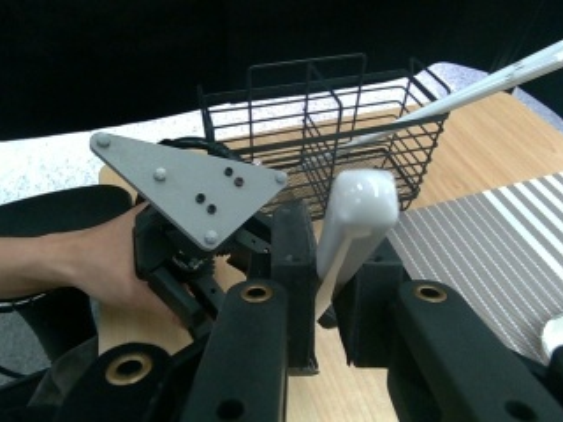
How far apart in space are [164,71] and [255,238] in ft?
3.473

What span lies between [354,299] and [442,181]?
0.413 metres

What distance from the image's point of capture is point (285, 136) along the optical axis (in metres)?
0.505

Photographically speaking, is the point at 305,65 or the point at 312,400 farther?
the point at 305,65

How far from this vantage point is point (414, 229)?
1.308 feet

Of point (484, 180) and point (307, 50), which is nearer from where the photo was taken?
point (484, 180)

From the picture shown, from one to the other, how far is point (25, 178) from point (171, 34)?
0.757 meters

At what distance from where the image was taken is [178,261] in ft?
0.724

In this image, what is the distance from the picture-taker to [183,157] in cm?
18.1

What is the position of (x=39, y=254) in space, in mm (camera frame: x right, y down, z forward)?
(-165, 29, 260)

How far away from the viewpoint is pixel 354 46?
131.0cm

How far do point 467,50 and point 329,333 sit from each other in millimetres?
1490

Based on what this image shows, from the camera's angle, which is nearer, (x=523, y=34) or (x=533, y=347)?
(x=533, y=347)

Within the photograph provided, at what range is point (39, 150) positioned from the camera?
144.7 cm

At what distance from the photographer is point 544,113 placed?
64.84 inches

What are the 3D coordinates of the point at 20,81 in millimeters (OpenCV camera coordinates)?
(-716, -355, 1042)

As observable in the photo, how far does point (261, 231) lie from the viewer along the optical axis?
0.248m
